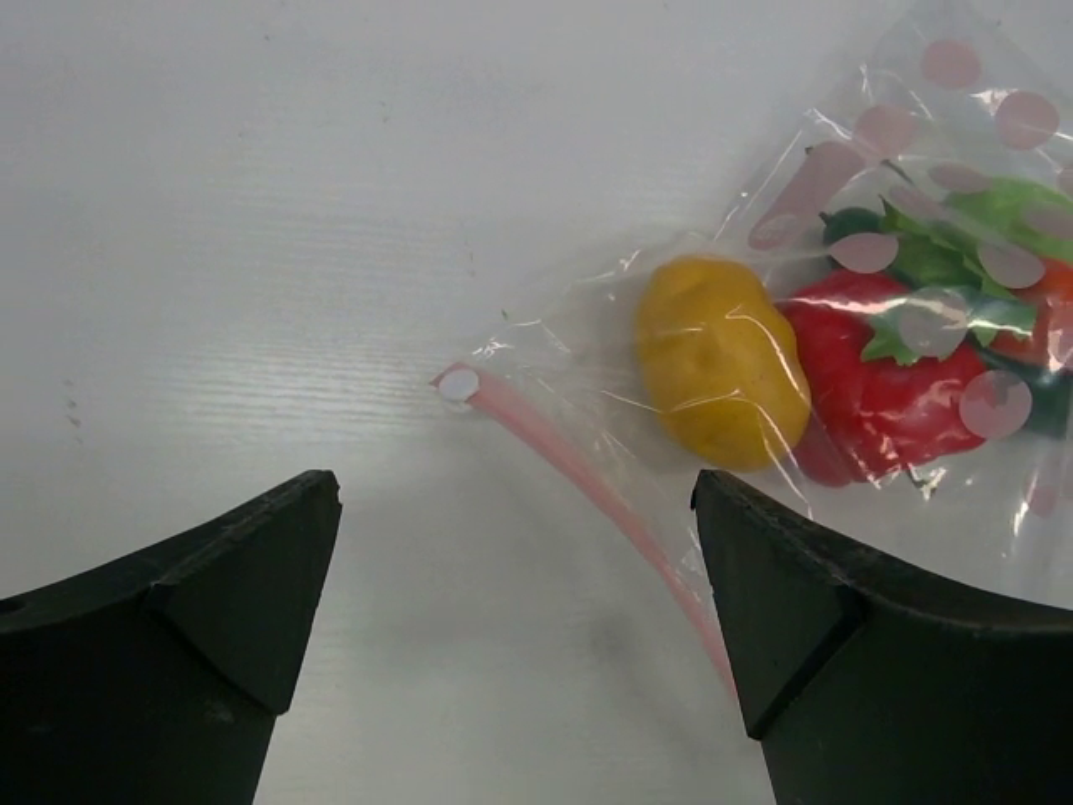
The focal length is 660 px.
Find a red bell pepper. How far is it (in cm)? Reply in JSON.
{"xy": [884, 415], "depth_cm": 25.1}
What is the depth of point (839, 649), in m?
0.08
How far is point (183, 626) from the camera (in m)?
0.09
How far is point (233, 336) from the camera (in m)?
0.28
